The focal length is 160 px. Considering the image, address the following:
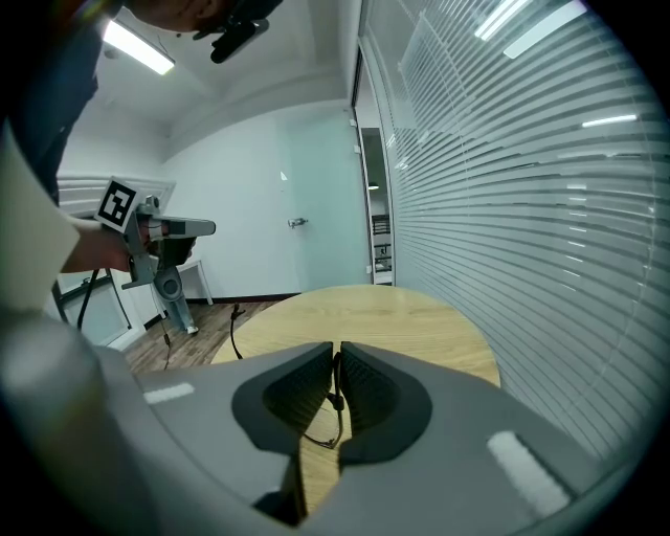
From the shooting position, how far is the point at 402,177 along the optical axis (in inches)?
25.57

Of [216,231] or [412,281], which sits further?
[216,231]

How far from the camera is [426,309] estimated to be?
37.8 cm

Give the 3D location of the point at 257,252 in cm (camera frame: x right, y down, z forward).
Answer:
(-101.3, -17.7, 186.2)

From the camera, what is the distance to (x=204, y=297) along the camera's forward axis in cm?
209.4

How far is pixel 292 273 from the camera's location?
6.312ft

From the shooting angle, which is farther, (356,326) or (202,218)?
(202,218)

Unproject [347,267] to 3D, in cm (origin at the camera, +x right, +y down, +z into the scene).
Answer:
(11.2, 0.8, 186.1)

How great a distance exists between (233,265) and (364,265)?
1.731 metres

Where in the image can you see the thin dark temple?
(335, 403)

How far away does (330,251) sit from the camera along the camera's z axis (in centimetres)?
181.3

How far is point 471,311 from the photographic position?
0.356 m

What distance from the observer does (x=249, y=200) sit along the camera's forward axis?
1677 millimetres

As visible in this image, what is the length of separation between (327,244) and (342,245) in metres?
0.180

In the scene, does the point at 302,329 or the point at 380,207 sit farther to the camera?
the point at 380,207

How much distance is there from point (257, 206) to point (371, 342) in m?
1.939

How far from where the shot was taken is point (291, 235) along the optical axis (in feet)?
5.820

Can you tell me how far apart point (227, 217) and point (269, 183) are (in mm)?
715
